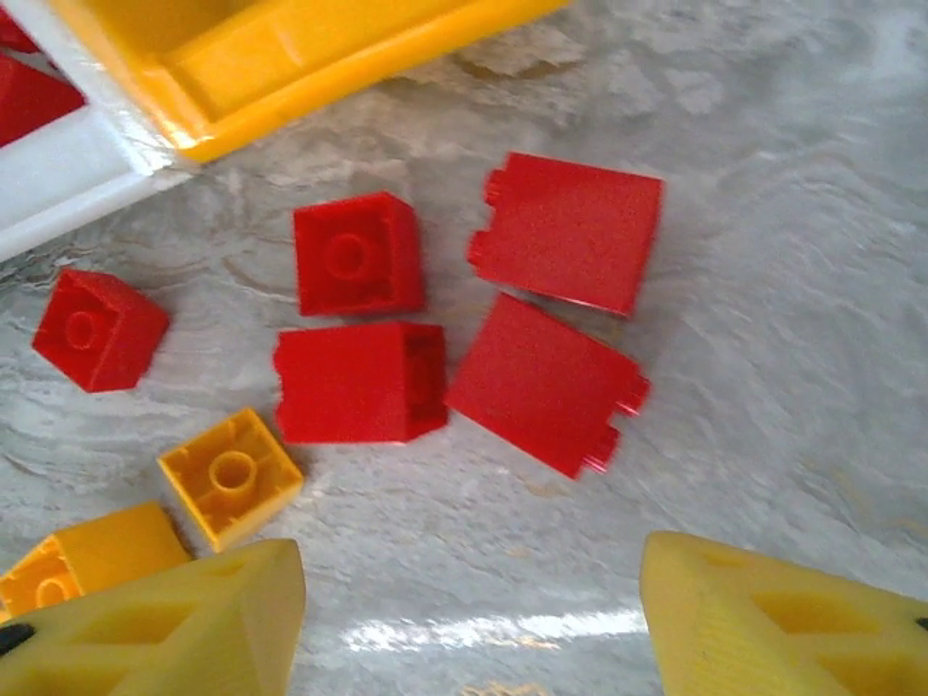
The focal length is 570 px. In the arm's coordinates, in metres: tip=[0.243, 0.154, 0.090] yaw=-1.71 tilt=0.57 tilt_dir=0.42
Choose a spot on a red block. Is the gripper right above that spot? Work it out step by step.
Red block: pixel (543, 384)
Where the gripper would land: (556, 476)
Offset right in the picture: about 0.003 m
Offset up in the picture: about 0.028 m
Picture right, in the arm's axes = (cos(yaw), sin(yaw)) = (cos(-1.71), sin(-1.71)) = (-0.139, -0.990)
Picture up, in the arm's axes = (-sin(yaw), cos(yaw)) = (0.990, -0.139)
Move = offset right * picture right + offset up * picture up = 0.003 * (-0.139, -0.990) + 0.028 * (0.990, -0.139) = (0.027, -0.007) m
Target = tip + move = (0.243, 0.154) + (0.027, -0.007) = (0.270, 0.147) m
Length of the move = sqrt(0.027^2 + (-0.007)^2) = 0.028 m
Lined up (within 0.02 m)? 0.028 >= 0.02, so no
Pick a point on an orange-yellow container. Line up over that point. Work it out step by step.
Orange-yellow container: pixel (221, 71)
Where the gripper would land: (556, 476)
Offset right in the picture: about -0.077 m
Offset up in the picture: about 0.112 m
Picture right, in the arm's axes = (cos(yaw), sin(yaw)) = (cos(-1.71), sin(-1.71)) = (-0.139, -0.990)
Picture up, in the arm's axes = (-sin(yaw), cos(yaw)) = (0.990, -0.139)
Move = offset right * picture right + offset up * picture up = -0.077 * (-0.139, -0.990) + 0.112 * (0.990, -0.139) = (0.122, 0.061) m
Target = tip + move = (0.243, 0.154) + (0.122, 0.061) = (0.365, 0.215) m
Length of the move = sqrt(0.122^2 + 0.061^2) = 0.136 m
Already lined up (within 0.02 m)? 0.136 >= 0.02, so no
